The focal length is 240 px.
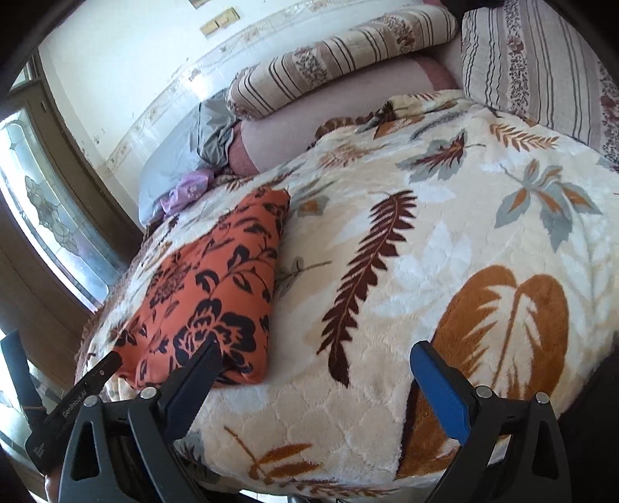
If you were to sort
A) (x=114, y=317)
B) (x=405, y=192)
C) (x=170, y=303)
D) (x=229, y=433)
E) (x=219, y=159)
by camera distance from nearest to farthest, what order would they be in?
(x=229, y=433), (x=170, y=303), (x=405, y=192), (x=114, y=317), (x=219, y=159)

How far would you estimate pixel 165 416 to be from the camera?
0.054 metres

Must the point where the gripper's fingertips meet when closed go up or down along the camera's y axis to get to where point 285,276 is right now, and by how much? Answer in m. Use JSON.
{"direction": "up", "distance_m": 0.033}

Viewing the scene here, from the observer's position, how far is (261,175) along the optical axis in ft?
2.117

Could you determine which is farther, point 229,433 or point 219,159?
point 219,159

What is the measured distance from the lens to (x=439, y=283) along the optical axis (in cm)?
15.8

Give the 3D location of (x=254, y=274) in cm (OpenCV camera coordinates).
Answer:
(-4.9, 0.1, 19.0)

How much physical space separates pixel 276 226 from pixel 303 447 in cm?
22.7

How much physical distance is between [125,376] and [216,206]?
526 mm

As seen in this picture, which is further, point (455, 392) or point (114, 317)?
point (114, 317)

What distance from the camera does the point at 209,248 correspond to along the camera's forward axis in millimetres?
252

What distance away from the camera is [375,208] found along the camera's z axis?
26.9 centimetres

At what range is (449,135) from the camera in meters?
0.320

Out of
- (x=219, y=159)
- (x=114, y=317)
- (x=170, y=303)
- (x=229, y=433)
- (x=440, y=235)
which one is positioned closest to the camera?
(x=229, y=433)

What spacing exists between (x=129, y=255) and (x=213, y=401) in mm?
1314

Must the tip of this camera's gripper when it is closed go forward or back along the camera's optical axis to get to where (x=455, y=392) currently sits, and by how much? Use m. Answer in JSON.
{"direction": "back", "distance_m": 0.064}

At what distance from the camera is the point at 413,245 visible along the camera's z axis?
0.198 m

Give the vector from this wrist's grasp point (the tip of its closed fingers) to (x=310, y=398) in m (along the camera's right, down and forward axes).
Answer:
(-0.003, 0.049, 0.016)

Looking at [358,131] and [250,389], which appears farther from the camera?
[358,131]

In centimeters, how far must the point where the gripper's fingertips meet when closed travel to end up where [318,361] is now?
4.1

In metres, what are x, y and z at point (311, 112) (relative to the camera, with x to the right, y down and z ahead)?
(-0.009, -0.466, 0.578)

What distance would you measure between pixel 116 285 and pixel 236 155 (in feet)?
2.087

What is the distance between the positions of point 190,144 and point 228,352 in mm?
869

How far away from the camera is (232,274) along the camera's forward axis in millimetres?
185

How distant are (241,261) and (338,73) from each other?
0.634m

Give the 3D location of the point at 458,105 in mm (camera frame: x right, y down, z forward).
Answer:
(381, -444, 423)

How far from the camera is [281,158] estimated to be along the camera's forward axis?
664 millimetres
